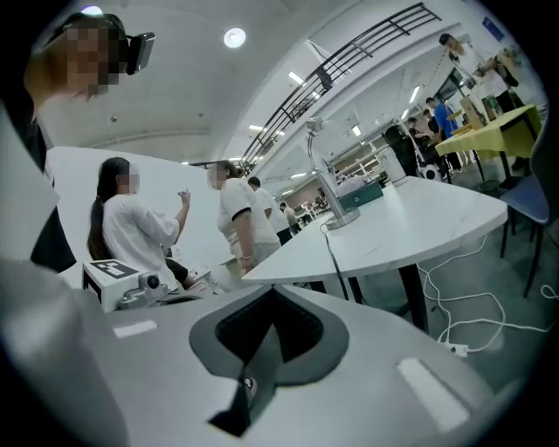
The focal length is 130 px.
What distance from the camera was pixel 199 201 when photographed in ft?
6.068

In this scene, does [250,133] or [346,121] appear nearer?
[346,121]

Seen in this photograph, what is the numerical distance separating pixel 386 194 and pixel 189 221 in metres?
2.090

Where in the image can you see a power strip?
[456,347]

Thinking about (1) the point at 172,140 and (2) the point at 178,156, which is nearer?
(1) the point at 172,140

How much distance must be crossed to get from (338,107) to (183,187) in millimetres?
3325

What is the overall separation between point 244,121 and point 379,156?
19.754 ft

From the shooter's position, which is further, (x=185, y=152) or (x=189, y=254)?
(x=185, y=152)

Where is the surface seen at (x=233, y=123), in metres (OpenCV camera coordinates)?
(-1.644, -3.583, 4.185)

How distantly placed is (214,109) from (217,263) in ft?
17.735

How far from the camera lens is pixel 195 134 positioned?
430.8 cm

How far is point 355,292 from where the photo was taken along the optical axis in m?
0.750

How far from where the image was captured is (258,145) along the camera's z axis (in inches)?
165.67

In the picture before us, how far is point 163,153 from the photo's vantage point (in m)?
4.084

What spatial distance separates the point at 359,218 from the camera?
0.384 m

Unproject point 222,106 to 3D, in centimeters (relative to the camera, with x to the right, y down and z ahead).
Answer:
(-201.1, -408.5, 373.3)

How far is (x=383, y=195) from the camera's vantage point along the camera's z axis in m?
0.470

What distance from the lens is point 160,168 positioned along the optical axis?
1.486 meters
